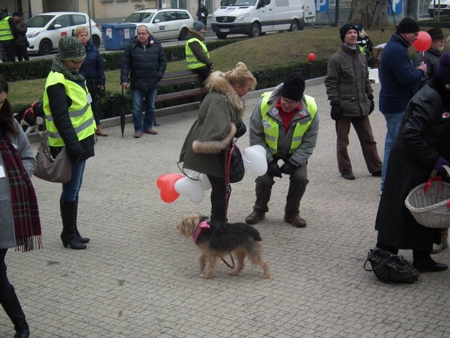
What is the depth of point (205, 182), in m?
6.289
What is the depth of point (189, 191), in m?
6.246
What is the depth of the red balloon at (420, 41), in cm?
898.4
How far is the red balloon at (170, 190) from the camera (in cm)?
635.2
